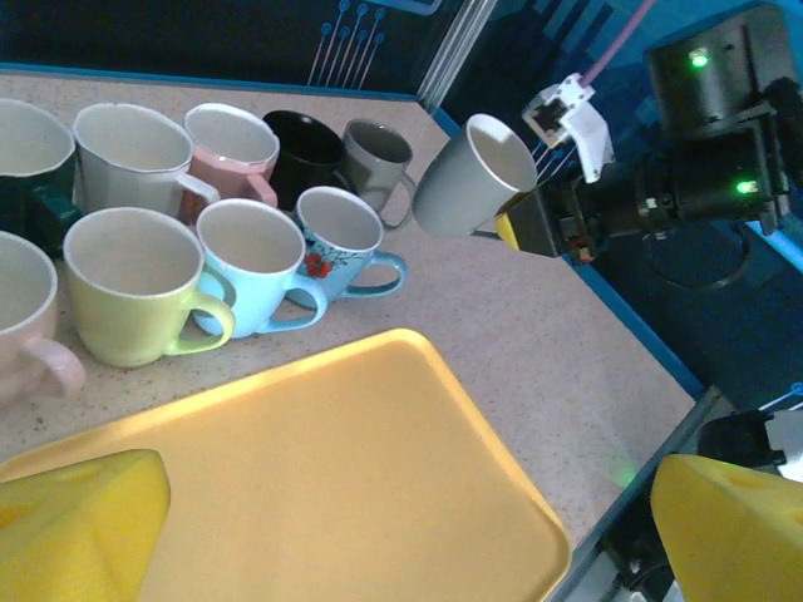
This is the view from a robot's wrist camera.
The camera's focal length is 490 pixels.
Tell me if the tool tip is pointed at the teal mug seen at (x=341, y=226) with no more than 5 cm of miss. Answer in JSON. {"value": false}
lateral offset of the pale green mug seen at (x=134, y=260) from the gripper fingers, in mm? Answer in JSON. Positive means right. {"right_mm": -197}
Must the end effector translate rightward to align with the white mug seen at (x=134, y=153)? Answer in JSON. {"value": false}
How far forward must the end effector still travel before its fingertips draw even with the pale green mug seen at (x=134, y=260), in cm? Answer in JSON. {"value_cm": 25.2}
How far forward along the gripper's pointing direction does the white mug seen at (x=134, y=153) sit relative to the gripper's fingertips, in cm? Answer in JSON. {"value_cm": 33.8}
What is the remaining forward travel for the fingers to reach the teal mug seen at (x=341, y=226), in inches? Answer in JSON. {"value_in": 15.1}
